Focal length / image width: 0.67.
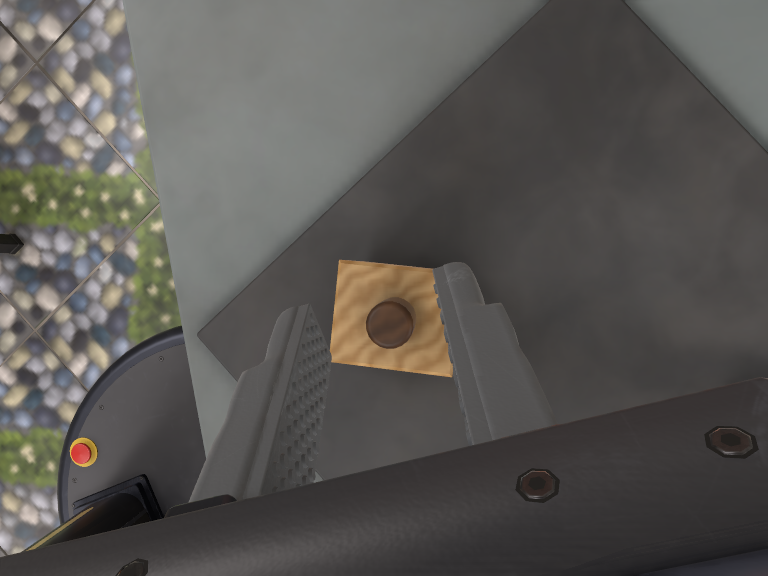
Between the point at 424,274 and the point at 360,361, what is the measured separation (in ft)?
0.134

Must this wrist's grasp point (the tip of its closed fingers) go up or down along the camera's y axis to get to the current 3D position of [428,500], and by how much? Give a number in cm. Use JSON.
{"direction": "down", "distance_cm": 1.7}

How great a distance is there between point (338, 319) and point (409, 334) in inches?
1.45

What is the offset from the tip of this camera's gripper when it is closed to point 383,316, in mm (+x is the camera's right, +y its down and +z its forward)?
(1, 2, 16)

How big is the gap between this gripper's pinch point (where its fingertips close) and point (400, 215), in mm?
126

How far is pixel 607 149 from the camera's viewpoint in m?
0.262

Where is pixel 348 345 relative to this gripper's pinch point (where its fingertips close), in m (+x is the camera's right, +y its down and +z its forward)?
(-0.012, 0.014, 0.042)

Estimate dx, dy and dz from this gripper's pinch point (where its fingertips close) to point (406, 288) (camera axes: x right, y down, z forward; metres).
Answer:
(0.010, -0.008, 0.039)

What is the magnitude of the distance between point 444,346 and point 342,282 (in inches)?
1.77

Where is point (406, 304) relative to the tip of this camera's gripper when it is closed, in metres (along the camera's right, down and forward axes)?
(0.009, -0.002, 0.026)

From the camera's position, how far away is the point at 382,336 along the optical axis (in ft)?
0.564

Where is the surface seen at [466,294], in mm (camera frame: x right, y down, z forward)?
(20, 2, 129)

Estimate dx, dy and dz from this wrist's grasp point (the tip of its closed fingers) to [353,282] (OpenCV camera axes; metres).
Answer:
(-0.010, -0.010, 0.041)

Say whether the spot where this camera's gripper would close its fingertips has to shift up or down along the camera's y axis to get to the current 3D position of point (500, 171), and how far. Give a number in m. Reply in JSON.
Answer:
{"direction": "up", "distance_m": 0.067}

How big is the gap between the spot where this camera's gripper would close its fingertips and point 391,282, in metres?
0.041

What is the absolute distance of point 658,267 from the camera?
0.261 metres

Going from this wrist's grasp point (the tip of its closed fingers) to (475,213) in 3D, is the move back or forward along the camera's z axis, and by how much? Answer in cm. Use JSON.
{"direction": "forward", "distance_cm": 11.4}

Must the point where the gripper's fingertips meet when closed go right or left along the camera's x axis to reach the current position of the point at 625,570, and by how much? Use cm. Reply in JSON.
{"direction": "right", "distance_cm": 2.4}

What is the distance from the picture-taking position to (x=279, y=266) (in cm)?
28.1

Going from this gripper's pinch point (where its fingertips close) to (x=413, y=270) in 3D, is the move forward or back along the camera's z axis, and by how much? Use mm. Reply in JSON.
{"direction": "forward", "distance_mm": 38}
